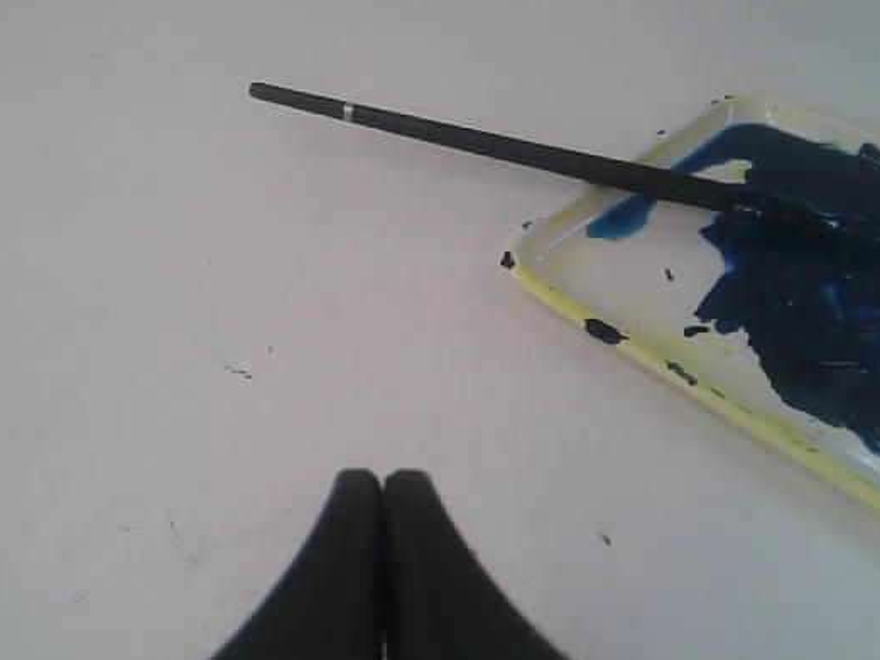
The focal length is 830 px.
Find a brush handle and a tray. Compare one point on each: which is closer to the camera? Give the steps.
Brush handle: at (637, 178), depth ≈ 37.2 cm
Tray: at (634, 287), depth ≈ 33.6 cm
Compare the depths: 33.6 < 37.2
Answer: tray
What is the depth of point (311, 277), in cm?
36.2
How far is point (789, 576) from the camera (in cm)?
24.4
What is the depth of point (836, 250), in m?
0.34
